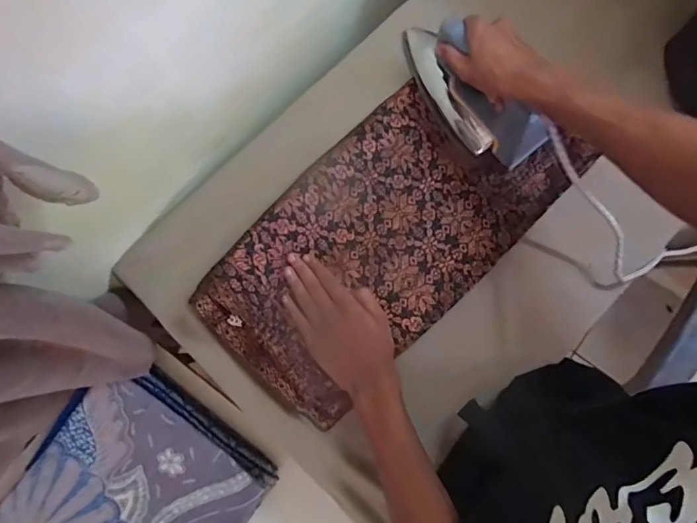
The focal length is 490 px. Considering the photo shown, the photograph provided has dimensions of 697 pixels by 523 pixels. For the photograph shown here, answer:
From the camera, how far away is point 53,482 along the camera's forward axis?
2.165ft

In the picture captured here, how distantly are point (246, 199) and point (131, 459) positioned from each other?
15.36 inches

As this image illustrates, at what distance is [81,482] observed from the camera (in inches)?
26.23

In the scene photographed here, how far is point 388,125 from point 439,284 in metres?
0.217

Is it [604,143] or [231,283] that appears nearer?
[604,143]

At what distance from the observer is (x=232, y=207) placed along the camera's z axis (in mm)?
687

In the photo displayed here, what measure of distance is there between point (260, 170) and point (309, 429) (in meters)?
0.364

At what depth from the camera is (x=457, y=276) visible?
0.597m

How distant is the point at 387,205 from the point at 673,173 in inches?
12.17

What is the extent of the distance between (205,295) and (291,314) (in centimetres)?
10.3

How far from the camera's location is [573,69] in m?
0.727

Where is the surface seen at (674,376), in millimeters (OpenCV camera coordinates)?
(664, 233, 988)

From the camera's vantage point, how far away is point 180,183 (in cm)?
60.2

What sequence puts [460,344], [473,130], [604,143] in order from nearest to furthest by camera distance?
[604,143], [460,344], [473,130]

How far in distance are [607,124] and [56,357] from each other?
0.595m

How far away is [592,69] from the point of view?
0.713 meters

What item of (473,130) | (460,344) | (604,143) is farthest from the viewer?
(473,130)

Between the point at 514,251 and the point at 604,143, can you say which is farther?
the point at 514,251

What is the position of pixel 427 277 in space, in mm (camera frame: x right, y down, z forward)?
(98, 20, 601)

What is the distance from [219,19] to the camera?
51.3 cm

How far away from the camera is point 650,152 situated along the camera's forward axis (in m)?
0.411

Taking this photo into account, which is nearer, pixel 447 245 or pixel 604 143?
pixel 604 143

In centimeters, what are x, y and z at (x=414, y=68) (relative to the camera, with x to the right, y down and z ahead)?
(8.9, -25.9, 65.3)
